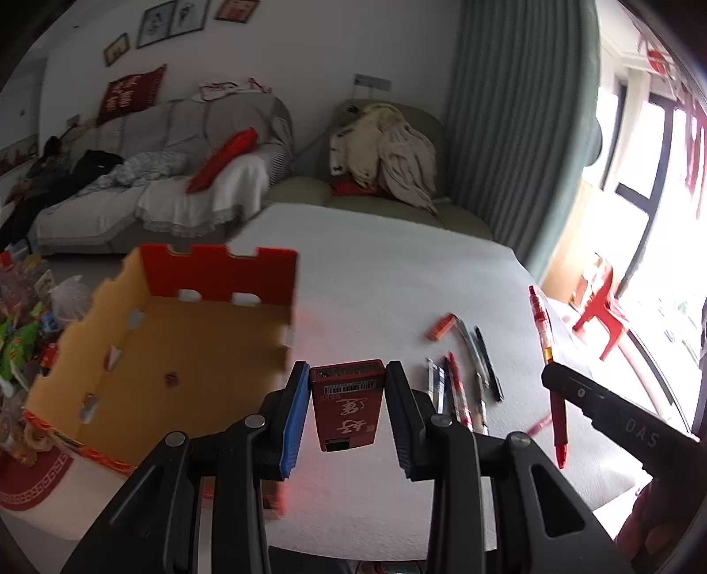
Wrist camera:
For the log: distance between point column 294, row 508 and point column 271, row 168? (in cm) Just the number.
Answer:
123.8
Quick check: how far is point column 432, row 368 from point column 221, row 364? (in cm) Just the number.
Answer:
26.1
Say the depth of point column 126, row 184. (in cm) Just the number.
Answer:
108.8
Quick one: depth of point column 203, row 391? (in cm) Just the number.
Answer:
25.3
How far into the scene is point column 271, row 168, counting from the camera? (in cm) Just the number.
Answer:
109.3
